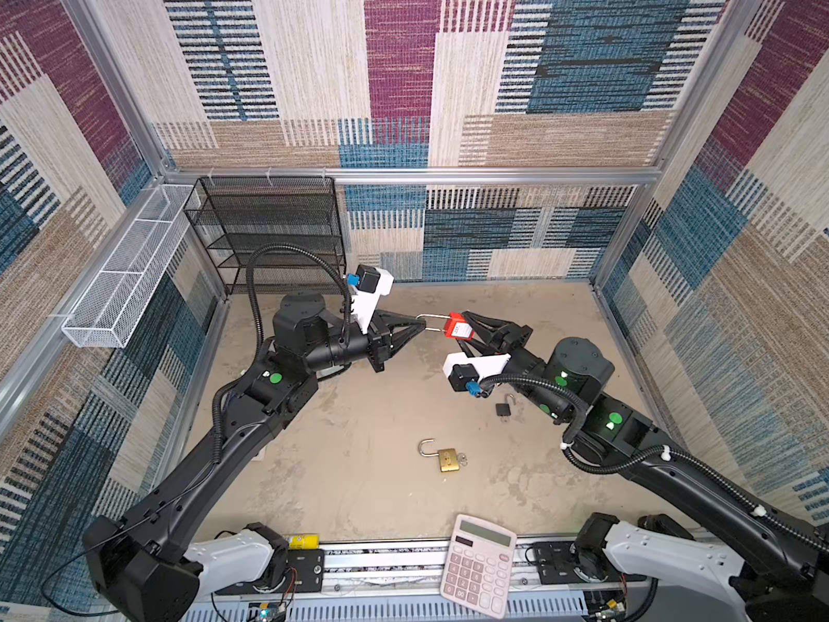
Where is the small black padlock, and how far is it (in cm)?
(505, 408), 95.3 cm
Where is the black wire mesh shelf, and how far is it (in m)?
(234, 214), 1.062 m
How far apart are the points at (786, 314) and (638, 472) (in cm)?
46.5
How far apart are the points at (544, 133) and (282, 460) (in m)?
0.967
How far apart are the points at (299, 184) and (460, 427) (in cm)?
70.0
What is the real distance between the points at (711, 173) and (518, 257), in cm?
49.7
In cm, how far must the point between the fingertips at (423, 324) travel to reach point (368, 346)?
10.4
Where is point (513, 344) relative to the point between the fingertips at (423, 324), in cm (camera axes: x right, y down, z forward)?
12.3, 2.9, -6.7
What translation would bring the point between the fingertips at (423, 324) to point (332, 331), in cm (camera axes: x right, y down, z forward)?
-13.7, 1.1, -4.6
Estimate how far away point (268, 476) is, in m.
0.858
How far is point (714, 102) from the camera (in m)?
0.826
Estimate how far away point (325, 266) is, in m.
0.515
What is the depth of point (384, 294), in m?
0.556
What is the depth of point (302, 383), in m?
0.516
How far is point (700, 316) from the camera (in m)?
0.870
